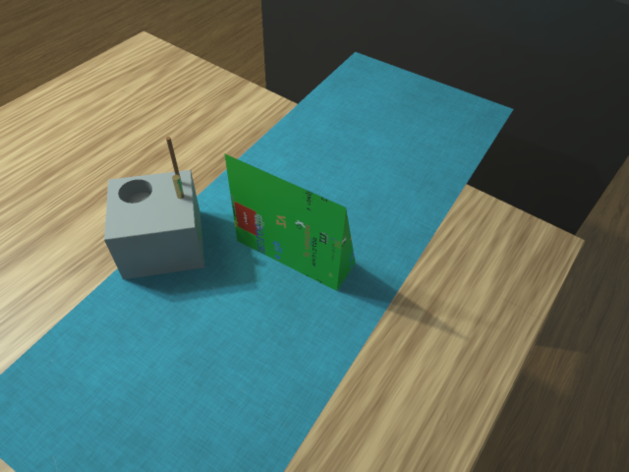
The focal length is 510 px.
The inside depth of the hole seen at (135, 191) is 1.9 cm.
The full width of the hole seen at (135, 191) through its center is 3.3 cm.
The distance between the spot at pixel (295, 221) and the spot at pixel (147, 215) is 14.2 cm.
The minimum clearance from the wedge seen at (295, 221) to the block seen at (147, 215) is 3.7 cm.
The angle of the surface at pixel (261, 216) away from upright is 0°.
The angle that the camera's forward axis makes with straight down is 39°.
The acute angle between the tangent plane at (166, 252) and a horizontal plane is 90°.
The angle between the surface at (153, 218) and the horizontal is 0°.
